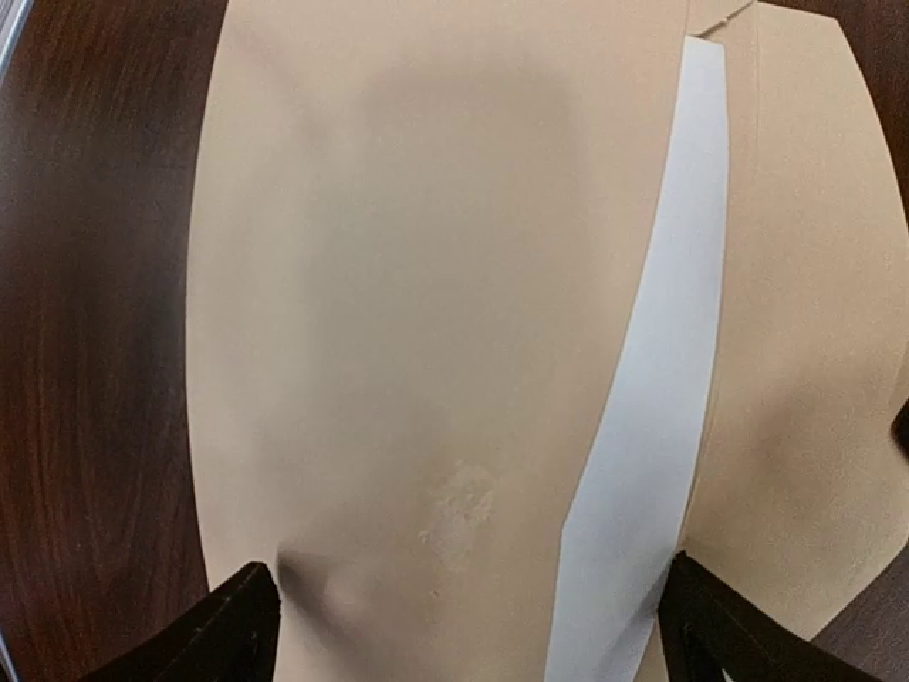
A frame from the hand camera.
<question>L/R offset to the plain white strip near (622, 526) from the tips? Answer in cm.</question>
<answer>right by 3.1 cm</answer>
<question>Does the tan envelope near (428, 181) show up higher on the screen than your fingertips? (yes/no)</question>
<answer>yes</answer>
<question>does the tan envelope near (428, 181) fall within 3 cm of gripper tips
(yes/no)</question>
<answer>no</answer>
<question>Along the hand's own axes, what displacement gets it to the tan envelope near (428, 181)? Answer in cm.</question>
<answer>left by 0.8 cm, up by 7.9 cm and forward by 2.2 cm</answer>
